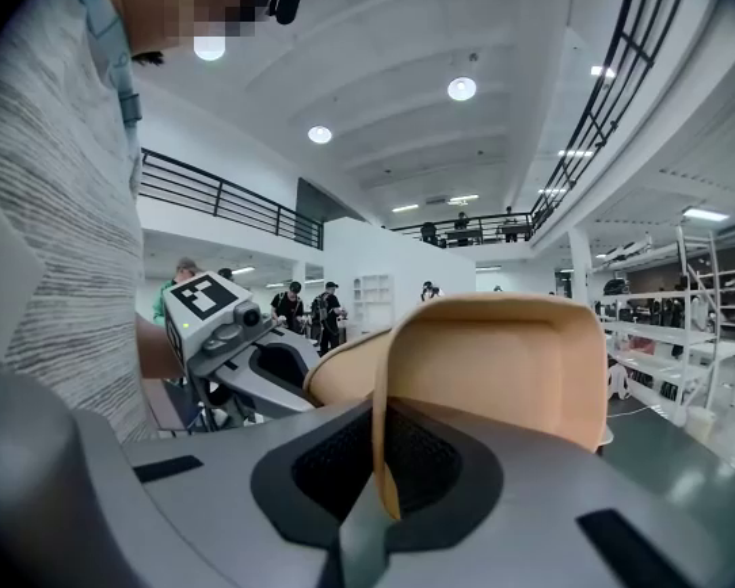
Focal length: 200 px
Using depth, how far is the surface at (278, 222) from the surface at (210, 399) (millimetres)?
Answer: Approx. 4912 millimetres
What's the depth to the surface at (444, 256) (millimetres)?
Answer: Approx. 4233 millimetres
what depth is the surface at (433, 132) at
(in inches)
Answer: Approx. 180 inches
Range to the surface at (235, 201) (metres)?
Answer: Approx. 3.56 metres
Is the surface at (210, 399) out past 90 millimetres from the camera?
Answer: Yes
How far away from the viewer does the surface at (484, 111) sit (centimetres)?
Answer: Approx. 368 centimetres
